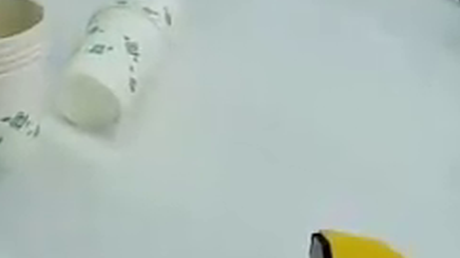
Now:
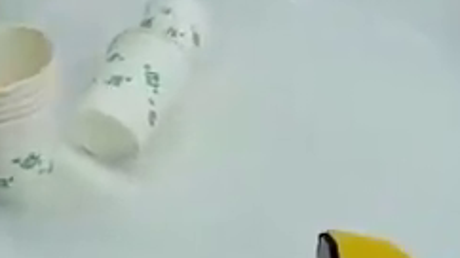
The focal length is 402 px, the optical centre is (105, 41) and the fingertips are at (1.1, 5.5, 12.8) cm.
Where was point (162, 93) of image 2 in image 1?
[141, 63]
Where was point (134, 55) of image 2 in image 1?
[113, 28]
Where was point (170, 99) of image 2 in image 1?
[148, 70]
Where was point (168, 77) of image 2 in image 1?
[145, 50]
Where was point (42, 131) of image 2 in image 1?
[32, 90]
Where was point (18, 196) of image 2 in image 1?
[4, 159]
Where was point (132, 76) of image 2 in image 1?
[113, 46]
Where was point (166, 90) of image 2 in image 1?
[144, 61]
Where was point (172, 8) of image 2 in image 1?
out of view
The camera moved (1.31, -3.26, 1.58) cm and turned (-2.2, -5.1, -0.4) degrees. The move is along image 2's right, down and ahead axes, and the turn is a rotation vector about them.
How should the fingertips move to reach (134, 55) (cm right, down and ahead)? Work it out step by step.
Match in image 1: (113, 28)
Lens distortion: small
Without the rotation = (113, 28) rotated by (2.2, 5.1, 0.4) degrees = (149, 13)
Shift in y = 13 - 55 = -42 px
Pixels from centre = 13 - 41 = -28 px
Depth = (focal length · move down - pixels from centre · move ahead) / shift = (402 · (-3.26) - (-28) · 1.58) / (-42) = (-1310.52 - (-44.24)) / (-42) = -1266.28 / (-42) = 30.1 cm
Right of the camera = (x - centre x) · depth / focal length = (134 - 105) · 30.1 / 402 = 2.2 cm
Down from the camera = (y - centre y) · depth / focal length = (55 - 41) · 30.1 / 402 = 1.0 cm
From the fingertips = (right, down, depth) - fingertips = (2.2, 1.0, 30.1) - (1.1, 5.5, 12.8) = (1.1, -4.5, 17.3) cm
Between the fingers? no
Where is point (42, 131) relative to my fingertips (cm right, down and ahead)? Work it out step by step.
Match in image 1: (32, 90)
Lens distortion: small
Without the rotation = (32, 90) rotated by (2.2, 5.1, 0.4) degrees = (68, 74)
Shift in y = 74 - 131 = -57 px
Pixels from centre = 74 - 41 = 33 px
Depth = (focal length · move down - pixels from centre · move ahead) / shift = (402 · (-3.26) - 33 · 1.58) / (-57) = (-1310.52 - 52.14) / (-57) = -1362.66 / (-57) = 23.9 cm
Right of the camera ≈ -3.9 cm
Down from the camera ≈ 5.5 cm
From the fingertips = (right, down, depth) - fingertips = (-3.9, 5.5, 23.9) - (1.1, 5.5, 12.8) = (-5.0, 0.0, 11.1) cm
Between the fingers? no
